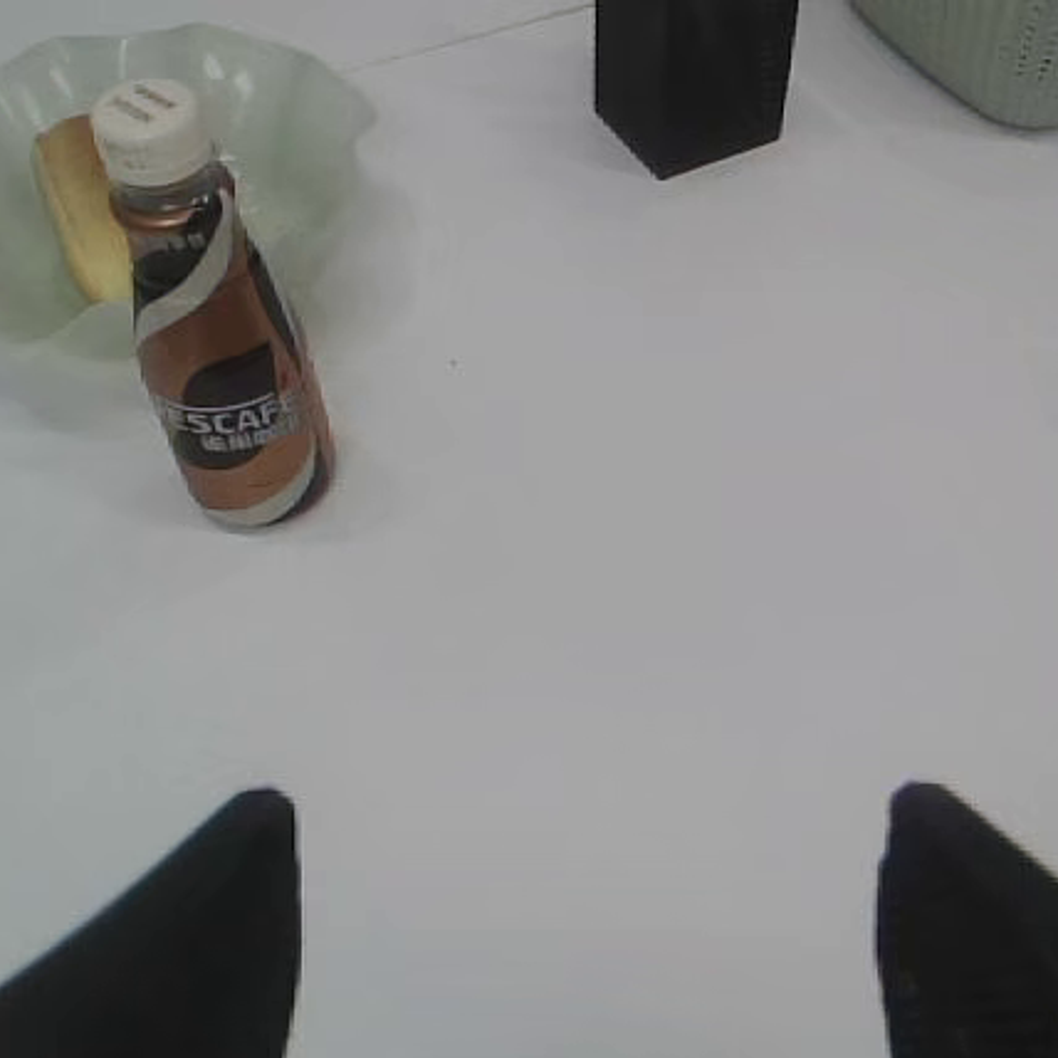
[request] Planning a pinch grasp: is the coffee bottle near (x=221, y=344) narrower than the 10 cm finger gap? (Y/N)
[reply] Y.
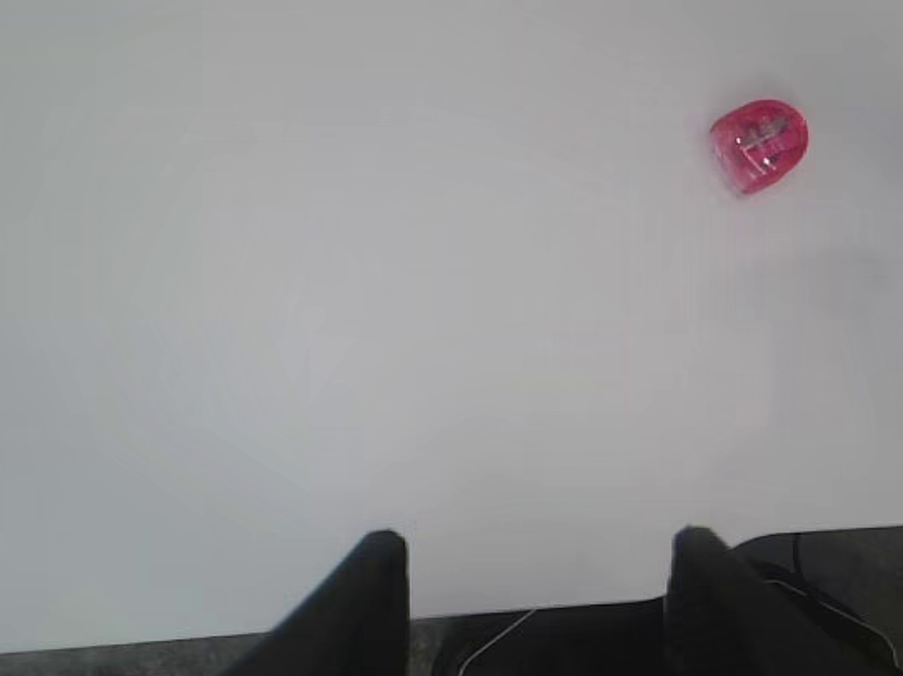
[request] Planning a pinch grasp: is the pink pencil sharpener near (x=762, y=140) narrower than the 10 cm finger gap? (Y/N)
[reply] Y.
